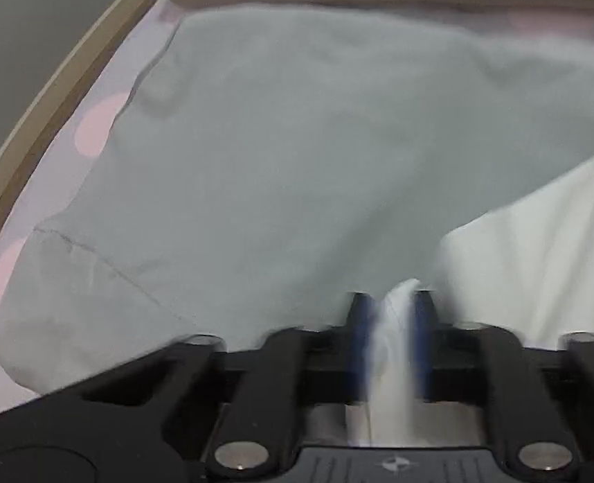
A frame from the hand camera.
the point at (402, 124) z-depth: 22.6 cm.
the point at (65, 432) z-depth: 6.9 cm.
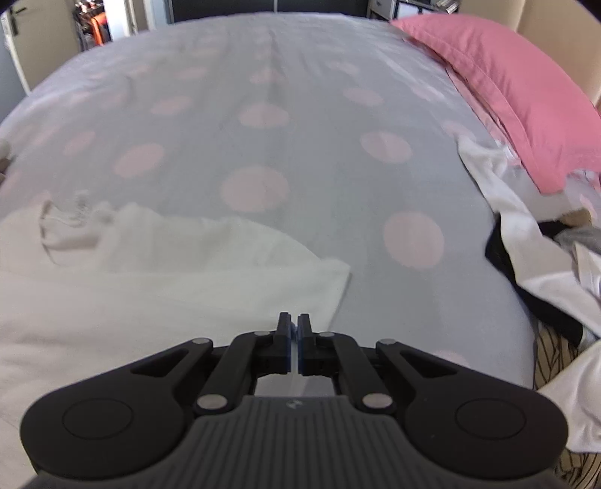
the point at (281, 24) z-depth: 71.1 cm.
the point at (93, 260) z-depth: 23.7 cm.
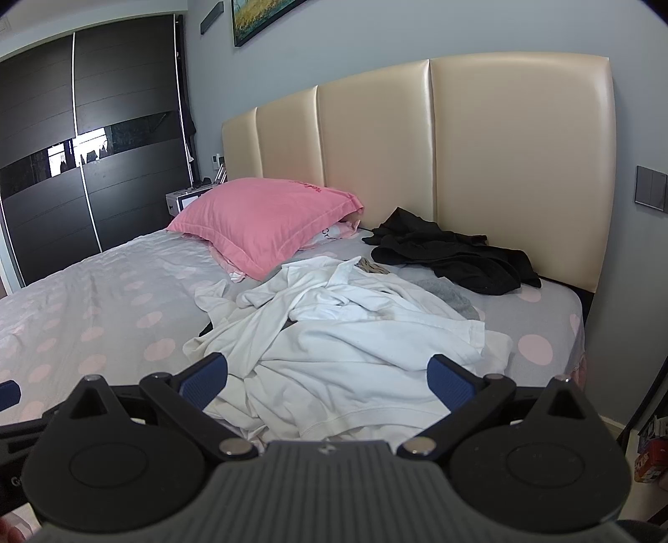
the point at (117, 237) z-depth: 206.3 cm.
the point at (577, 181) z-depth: 48.7 cm.
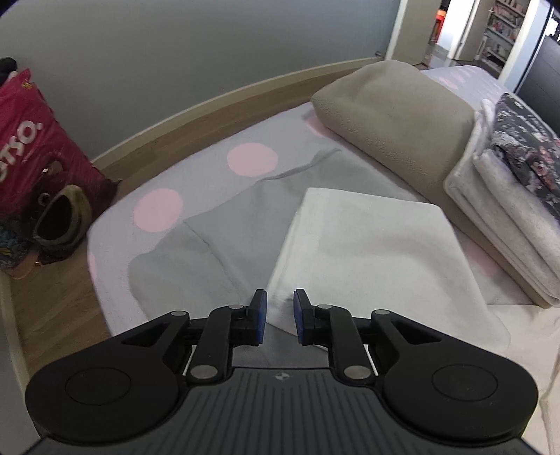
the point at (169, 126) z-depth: 107.8 cm.
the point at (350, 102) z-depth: 37.5 cm.
